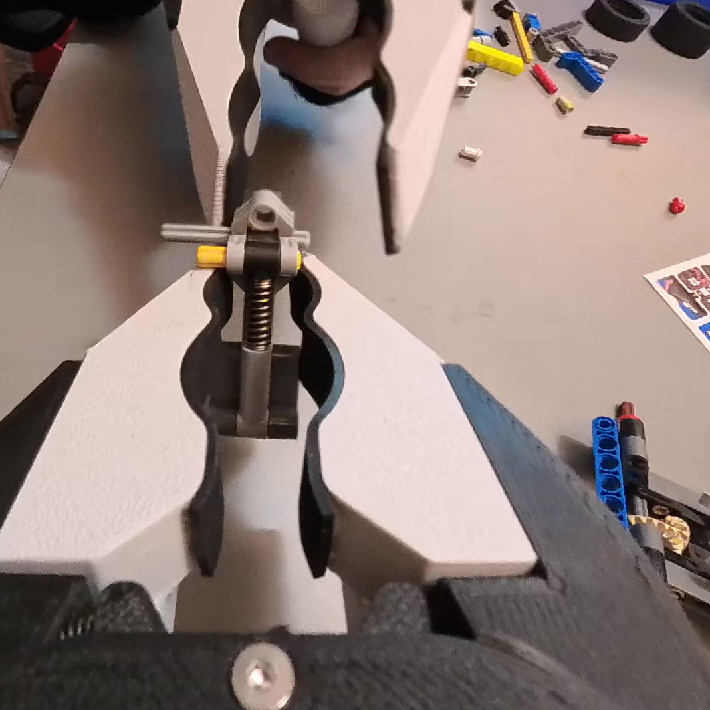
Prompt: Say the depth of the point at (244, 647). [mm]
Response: Depth: 54mm.

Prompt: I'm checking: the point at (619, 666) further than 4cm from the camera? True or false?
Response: True

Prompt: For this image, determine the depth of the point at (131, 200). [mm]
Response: The point at (131, 200) sits about 198mm away.

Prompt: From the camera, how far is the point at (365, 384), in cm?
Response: It's about 9.2cm away.

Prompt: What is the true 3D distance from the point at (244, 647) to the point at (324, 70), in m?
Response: I'd say 0.208m.

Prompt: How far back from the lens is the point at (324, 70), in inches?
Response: Somewhere near 8.1in.

